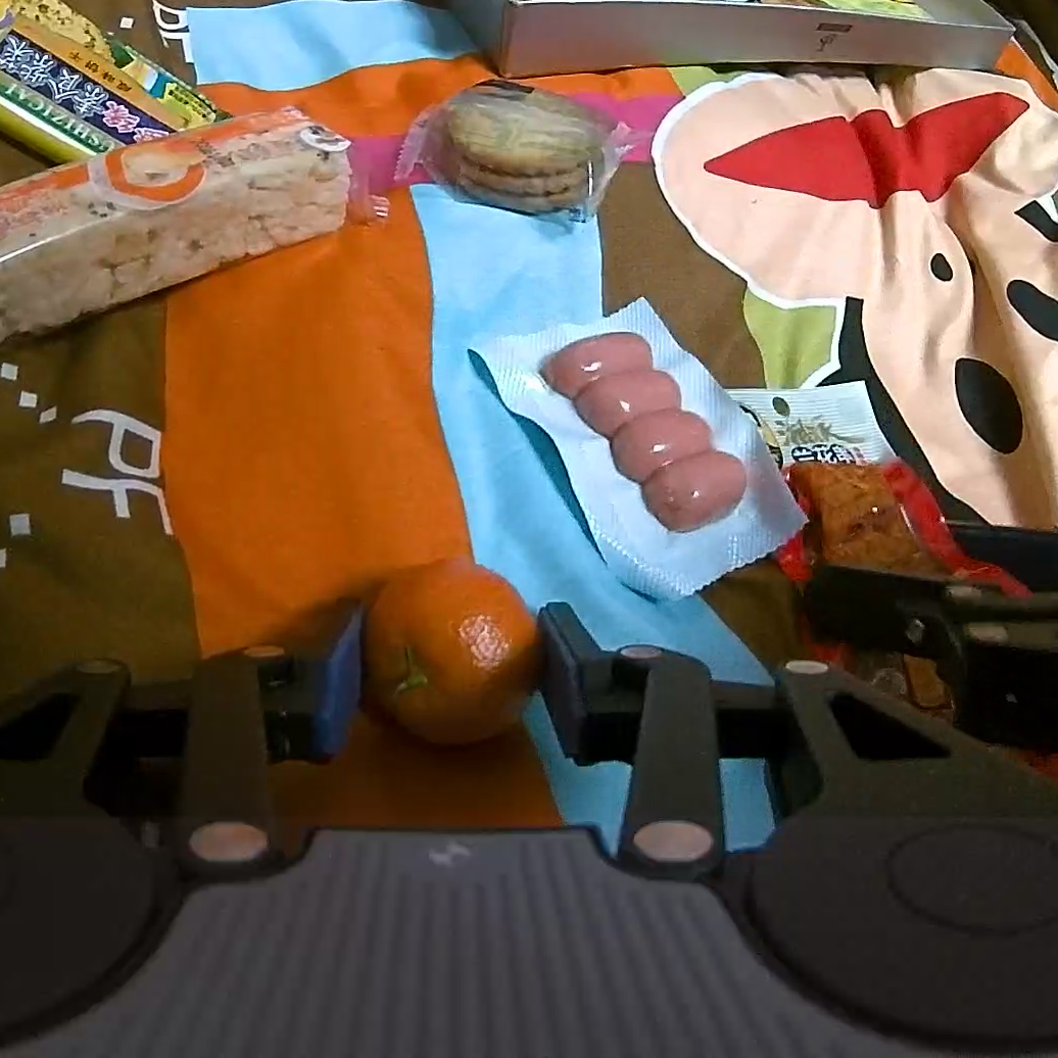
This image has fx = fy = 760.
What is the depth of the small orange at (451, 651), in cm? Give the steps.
True size: about 3.4 cm
Endpoints: (449, 560), (455, 744)
Size in pixels = sqrt((455 - 449)^2 + (744 - 560)^2) = 184 px
Distance from the camera = focal length * true size / size in pixels = 760 * 3.4 / 184 = 14.0 cm
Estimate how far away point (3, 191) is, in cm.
15.6
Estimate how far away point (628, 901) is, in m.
0.052
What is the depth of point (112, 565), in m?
0.138
